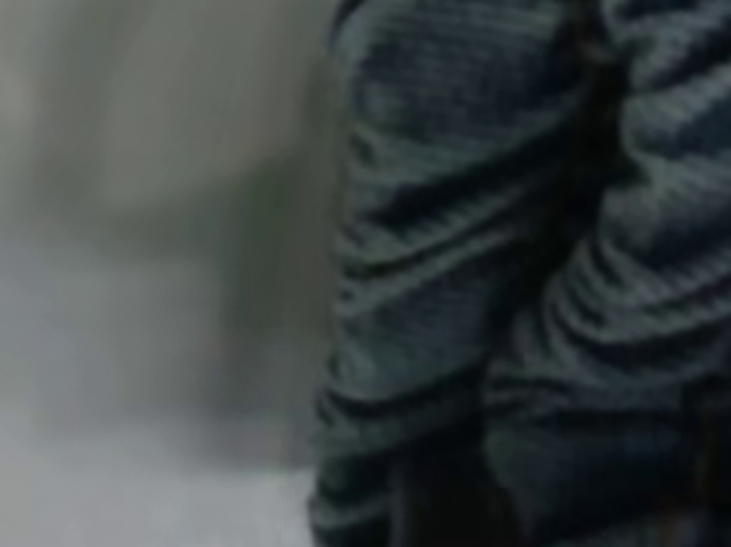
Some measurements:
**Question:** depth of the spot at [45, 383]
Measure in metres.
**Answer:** Roughly 0.142 metres.

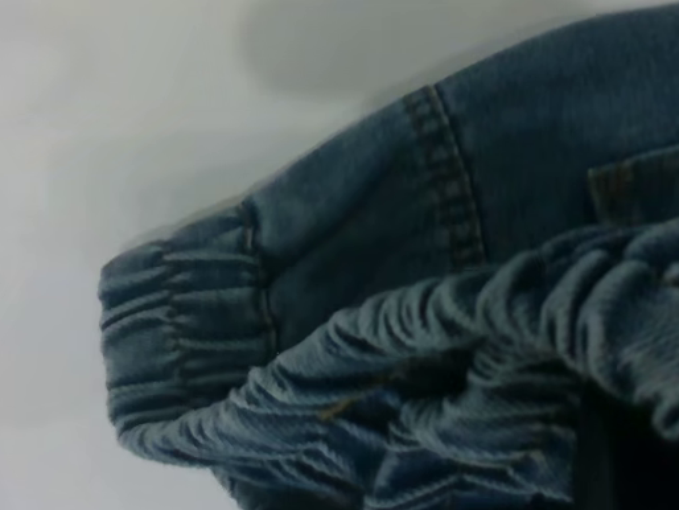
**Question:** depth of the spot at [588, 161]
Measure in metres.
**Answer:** Roughly 0.210 metres.

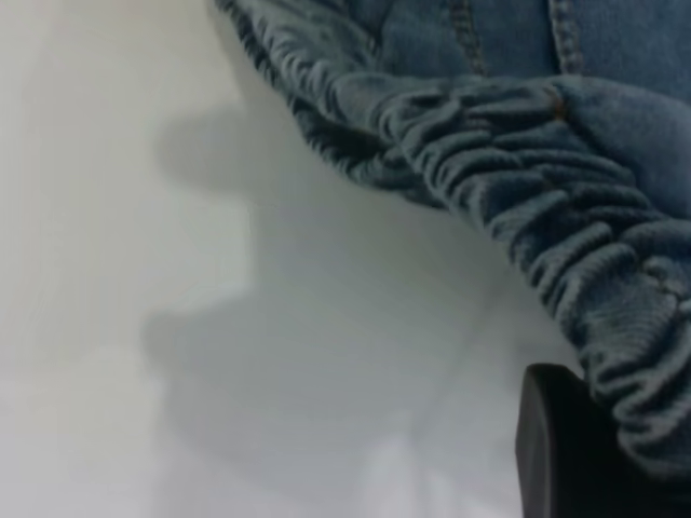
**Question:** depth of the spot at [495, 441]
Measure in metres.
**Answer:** Roughly 0.276 metres.

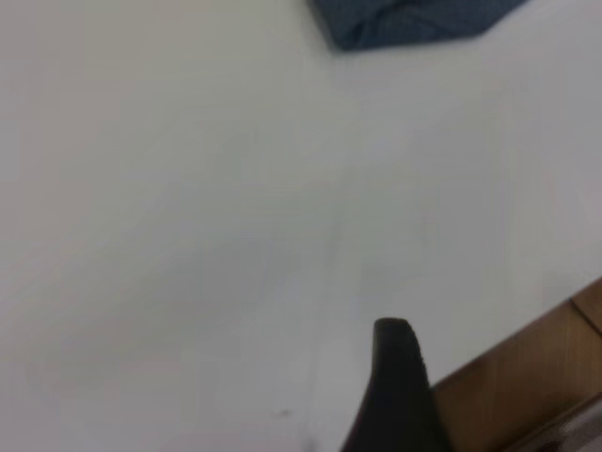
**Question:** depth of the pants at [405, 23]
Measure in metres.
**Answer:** Roughly 0.485 metres.

